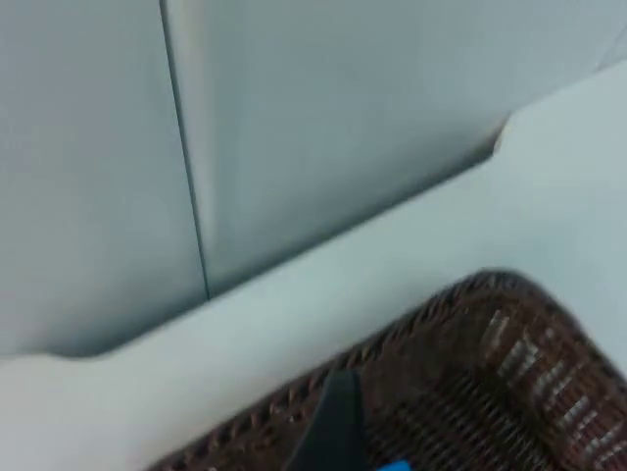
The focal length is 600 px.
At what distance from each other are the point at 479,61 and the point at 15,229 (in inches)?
12.05

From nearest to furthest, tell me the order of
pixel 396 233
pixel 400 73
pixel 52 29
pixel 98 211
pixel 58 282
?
1. pixel 52 29
2. pixel 98 211
3. pixel 58 282
4. pixel 400 73
5. pixel 396 233

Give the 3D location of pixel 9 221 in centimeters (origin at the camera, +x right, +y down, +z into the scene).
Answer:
(-14.4, -1.2, 28.3)

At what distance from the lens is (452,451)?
360 mm

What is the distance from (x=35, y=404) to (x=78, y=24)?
0.242 meters

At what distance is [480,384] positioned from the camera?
1.249 feet

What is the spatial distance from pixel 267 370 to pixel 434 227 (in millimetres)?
164

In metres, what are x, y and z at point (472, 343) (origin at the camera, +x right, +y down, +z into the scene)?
(0.097, 0.060, 0.374)

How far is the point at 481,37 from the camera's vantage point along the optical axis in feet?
1.272

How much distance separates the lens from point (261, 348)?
39.1cm

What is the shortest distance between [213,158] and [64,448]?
0.628 ft

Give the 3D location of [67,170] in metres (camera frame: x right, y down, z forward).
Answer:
(-0.114, -0.035, 0.277)

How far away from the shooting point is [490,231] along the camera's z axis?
45.1 centimetres

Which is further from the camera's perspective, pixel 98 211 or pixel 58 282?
pixel 58 282

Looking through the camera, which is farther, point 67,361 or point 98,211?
point 67,361

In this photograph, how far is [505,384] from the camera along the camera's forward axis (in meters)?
0.377

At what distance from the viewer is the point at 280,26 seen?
0.277 m

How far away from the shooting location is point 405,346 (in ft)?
1.093

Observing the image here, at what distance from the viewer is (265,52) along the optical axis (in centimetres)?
28.6

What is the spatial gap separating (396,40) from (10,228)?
22.3 centimetres

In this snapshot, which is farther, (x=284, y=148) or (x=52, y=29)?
(x=284, y=148)

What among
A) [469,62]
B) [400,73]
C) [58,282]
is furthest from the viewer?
[469,62]
